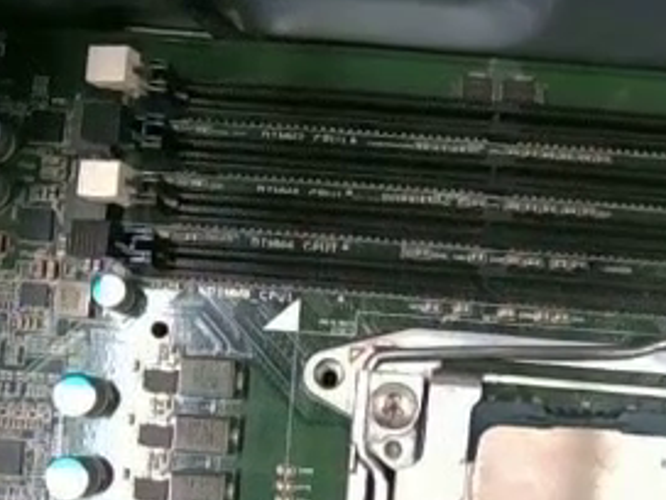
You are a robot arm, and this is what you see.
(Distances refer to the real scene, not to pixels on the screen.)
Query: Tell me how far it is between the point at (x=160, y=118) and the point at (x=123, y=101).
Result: Approximately 0.007 m
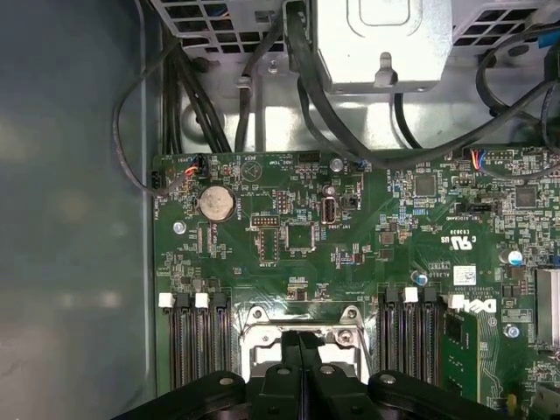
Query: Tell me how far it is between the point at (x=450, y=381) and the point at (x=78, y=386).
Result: Approximately 0.182 m
